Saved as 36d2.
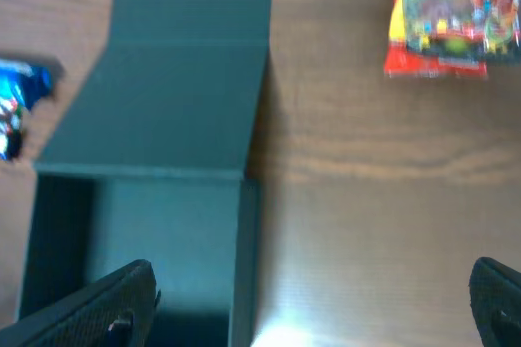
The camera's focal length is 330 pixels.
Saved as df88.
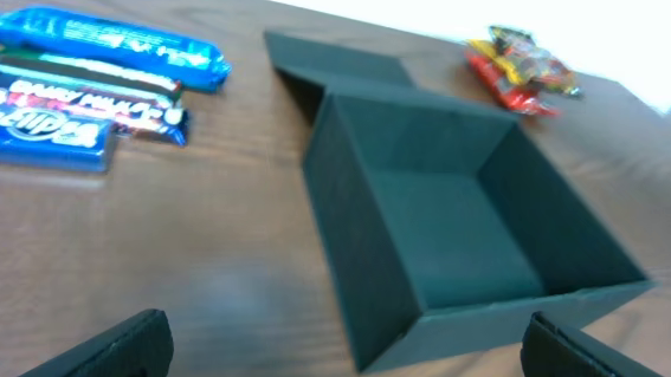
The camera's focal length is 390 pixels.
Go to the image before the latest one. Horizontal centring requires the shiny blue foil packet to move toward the right.
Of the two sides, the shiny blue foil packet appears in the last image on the left.
